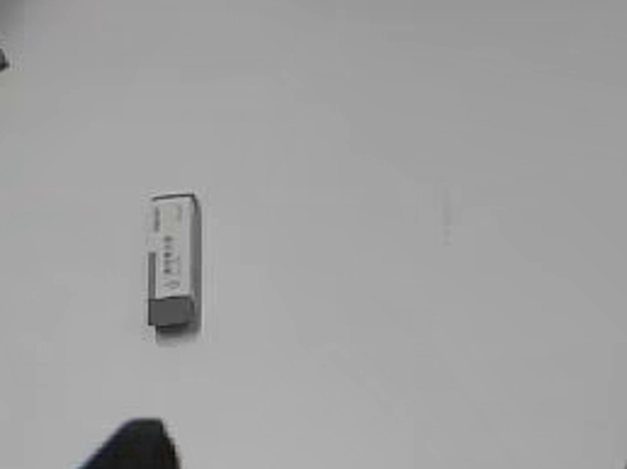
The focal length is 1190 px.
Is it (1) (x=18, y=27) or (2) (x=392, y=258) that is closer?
(2) (x=392, y=258)

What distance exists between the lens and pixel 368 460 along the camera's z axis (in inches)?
14.88

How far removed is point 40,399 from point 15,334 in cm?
2.9

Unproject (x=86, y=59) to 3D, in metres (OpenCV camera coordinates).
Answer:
(-0.093, -0.072, 0.507)

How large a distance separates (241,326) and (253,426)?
4.0 cm

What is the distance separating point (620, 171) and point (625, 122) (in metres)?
0.025

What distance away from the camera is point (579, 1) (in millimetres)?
496

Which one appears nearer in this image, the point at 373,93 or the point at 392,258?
the point at 392,258

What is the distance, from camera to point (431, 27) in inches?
19.52

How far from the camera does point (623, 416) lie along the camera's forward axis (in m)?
0.376

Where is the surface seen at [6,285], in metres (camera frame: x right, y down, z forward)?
(-0.109, 0.018, 0.439)

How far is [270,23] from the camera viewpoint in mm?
509

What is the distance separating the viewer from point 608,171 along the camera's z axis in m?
0.438

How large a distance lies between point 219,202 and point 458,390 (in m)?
0.121

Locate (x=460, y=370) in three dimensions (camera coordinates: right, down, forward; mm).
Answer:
(49, 45, 393)

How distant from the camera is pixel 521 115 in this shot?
1.509 ft

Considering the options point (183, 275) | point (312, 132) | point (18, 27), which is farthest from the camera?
point (18, 27)

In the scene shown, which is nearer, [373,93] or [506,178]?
[506,178]

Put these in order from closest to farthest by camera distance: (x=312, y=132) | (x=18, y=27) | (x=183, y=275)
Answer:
(x=183, y=275) → (x=312, y=132) → (x=18, y=27)

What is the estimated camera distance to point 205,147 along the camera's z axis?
18.48 inches

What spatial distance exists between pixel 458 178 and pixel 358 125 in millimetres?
48

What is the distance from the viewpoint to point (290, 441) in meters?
0.386
